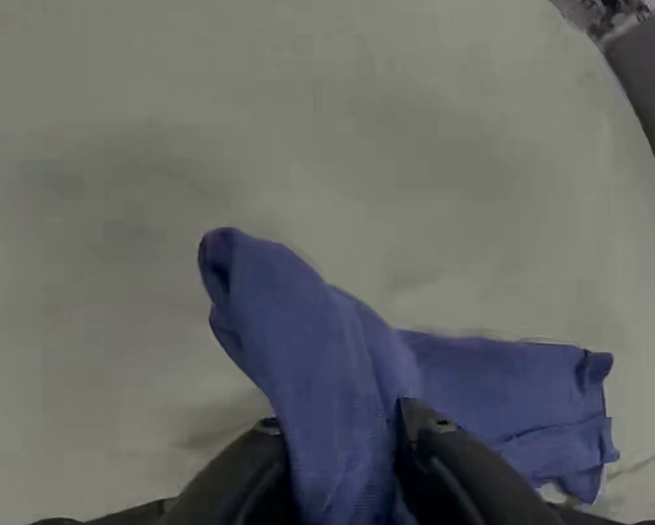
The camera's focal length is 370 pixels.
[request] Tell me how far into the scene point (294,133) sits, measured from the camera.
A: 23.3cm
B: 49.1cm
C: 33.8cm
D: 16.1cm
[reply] C: 33.8cm
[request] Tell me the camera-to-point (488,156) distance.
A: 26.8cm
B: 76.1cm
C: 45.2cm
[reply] C: 45.2cm
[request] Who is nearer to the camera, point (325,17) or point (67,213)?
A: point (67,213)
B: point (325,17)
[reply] A: point (67,213)
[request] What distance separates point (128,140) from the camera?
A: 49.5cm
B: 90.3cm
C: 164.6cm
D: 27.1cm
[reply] D: 27.1cm
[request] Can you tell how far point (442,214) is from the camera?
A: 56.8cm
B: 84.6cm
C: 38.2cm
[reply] C: 38.2cm
